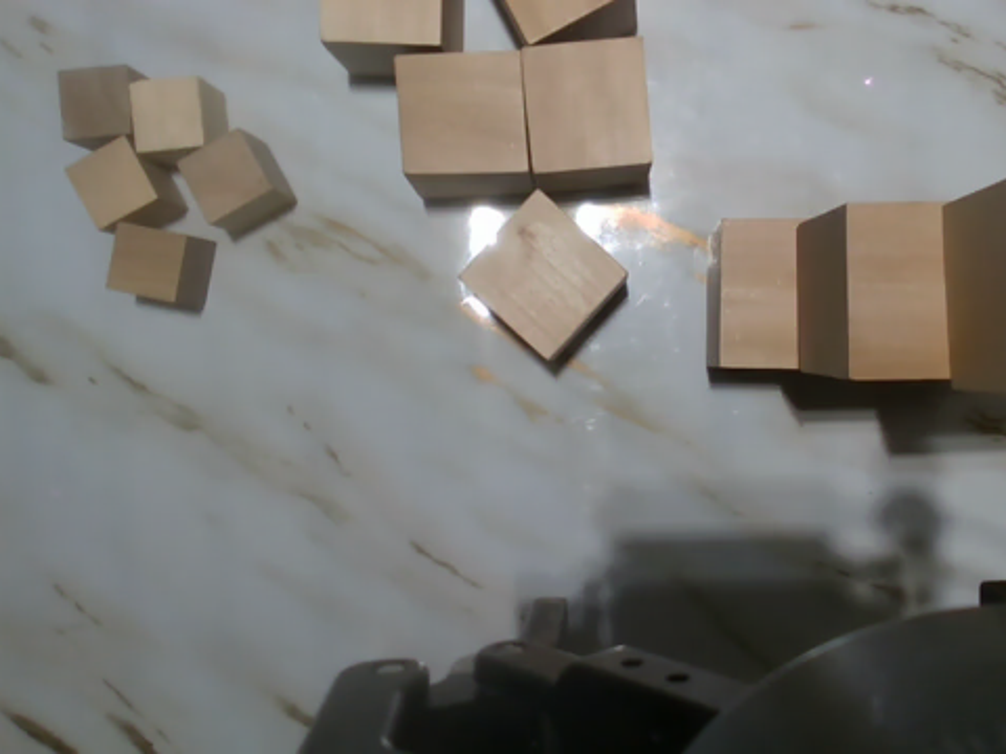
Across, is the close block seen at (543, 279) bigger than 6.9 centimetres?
No
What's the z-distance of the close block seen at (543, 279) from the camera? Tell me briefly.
The camera is 37.9 centimetres from the close block seen at (543, 279).
